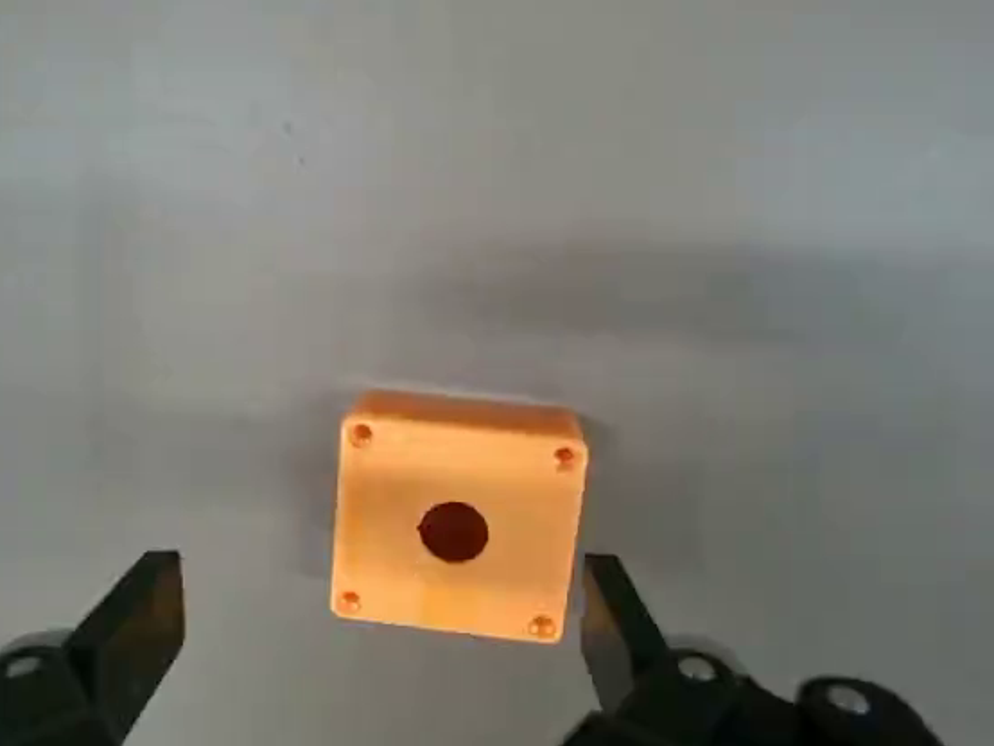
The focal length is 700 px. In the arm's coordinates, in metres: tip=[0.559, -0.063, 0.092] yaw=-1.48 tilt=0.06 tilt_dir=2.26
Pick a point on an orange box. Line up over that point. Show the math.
Orange box: pixel (462, 490)
Spot straight below the gripper: (409, 468)
Gap right in the picture ≈ 0.016 m
Gap up in the picture ≈ -0.007 m
Picture right, in the arm's axes = (cos(yaw), sin(yaw)) = (cos(-1.48), sin(-1.48)) = (0.091, -0.996)
Picture up, in the arm's axes = (-sin(yaw), cos(yaw)) = (0.996, 0.091)
Move = gap right * picture right + gap up * picture up = 0.016 * (0.091, -0.996) + (-0.007) * (0.996, 0.091) = (-0.006, -0.017) m
New position = tip + move = (0.559, -0.063) + (-0.006, -0.017) = (0.553, -0.080) m
Length of the move = sqrt((-0.006)^2 + (-0.017)^2) = 0.018 m
Lined up before moving (within 0.02 m)? 0.018 < 0.02, so yes
